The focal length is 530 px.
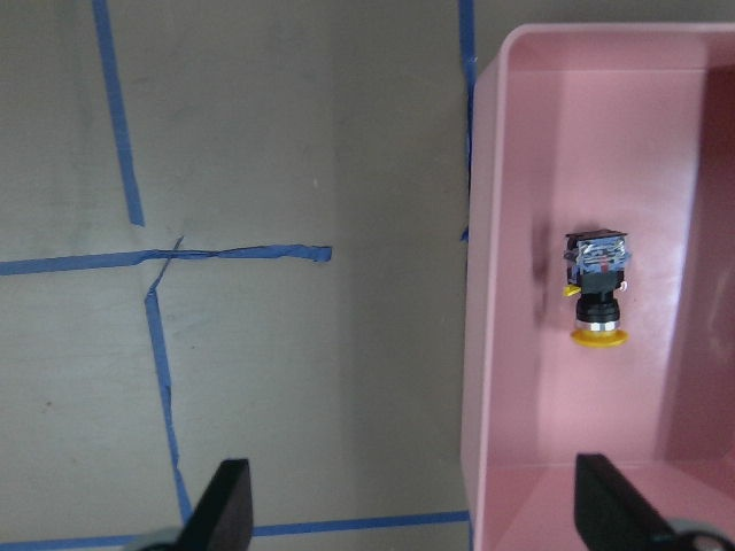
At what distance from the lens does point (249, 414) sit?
1.377ft

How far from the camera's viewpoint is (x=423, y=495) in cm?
44.1

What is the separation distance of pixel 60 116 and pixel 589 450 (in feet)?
1.530

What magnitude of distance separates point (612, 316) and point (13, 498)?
488mm

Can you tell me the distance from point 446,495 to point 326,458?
10.5 centimetres

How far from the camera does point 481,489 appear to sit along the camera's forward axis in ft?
1.061

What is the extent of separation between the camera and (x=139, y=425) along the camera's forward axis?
42.0 centimetres

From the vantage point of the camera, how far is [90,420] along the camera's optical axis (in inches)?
16.43

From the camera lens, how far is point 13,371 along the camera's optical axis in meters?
0.405

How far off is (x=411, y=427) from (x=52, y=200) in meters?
0.314

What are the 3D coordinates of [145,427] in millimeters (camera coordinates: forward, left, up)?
(420, 176, -119)

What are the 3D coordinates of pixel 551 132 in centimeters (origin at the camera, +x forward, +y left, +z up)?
(36.6, -12.6, 9.9)

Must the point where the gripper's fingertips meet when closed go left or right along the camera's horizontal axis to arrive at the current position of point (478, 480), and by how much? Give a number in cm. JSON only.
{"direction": "right", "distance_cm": 5.5}

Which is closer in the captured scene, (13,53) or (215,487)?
(215,487)

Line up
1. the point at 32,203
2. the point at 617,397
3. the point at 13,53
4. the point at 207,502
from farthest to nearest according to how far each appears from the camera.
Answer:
the point at 617,397, the point at 32,203, the point at 13,53, the point at 207,502

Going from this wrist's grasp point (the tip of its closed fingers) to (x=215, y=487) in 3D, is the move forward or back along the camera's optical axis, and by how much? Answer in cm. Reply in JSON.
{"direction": "back", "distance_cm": 3.2}

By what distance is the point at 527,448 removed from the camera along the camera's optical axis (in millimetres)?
429

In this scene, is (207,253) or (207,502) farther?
(207,253)

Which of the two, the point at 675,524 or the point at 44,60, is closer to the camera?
the point at 44,60

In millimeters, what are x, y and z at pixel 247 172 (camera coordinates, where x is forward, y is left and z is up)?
(372, 85, 73)

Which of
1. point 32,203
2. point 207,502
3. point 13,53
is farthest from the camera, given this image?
point 32,203

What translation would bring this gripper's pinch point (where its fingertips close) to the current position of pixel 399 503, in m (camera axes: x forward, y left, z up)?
(0.283, -0.013, -0.130)

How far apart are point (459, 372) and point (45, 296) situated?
31.5 cm

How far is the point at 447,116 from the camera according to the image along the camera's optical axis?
366 mm

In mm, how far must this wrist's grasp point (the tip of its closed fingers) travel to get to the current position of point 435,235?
245

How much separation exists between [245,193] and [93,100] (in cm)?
11.6

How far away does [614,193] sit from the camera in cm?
37.8
